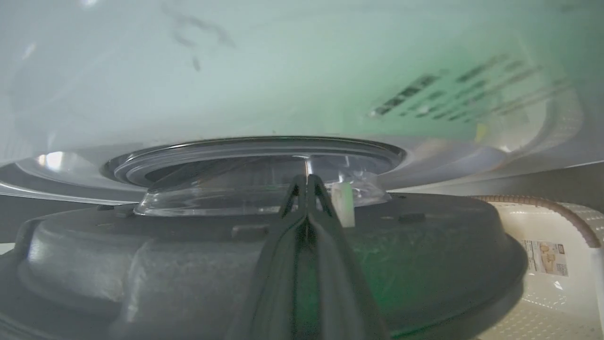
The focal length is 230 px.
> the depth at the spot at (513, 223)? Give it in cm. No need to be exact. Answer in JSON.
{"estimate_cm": 43}
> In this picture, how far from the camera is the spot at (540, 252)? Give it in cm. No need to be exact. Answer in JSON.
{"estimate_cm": 39}
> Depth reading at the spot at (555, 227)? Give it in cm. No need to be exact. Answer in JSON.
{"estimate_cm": 37}
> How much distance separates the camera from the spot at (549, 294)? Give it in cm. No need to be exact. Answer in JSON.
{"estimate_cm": 38}
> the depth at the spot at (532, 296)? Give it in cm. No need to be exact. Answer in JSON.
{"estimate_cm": 40}
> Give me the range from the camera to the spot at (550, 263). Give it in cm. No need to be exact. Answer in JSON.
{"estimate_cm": 38}
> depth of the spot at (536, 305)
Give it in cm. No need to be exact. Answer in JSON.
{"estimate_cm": 39}
